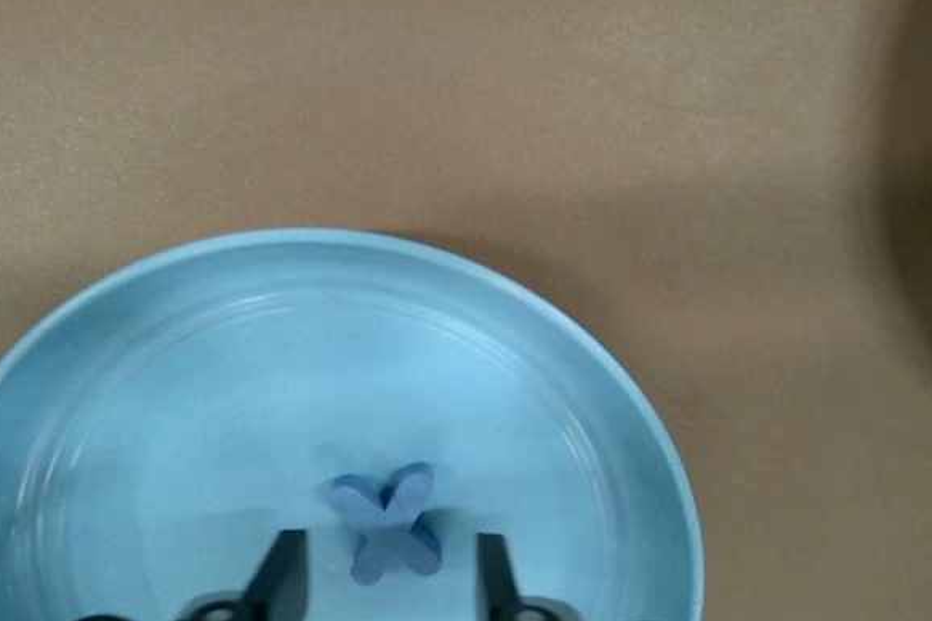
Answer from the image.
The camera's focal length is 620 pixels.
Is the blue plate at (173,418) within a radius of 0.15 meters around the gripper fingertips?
yep
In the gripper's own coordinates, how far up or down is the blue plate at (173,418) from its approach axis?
up 0.043 meters
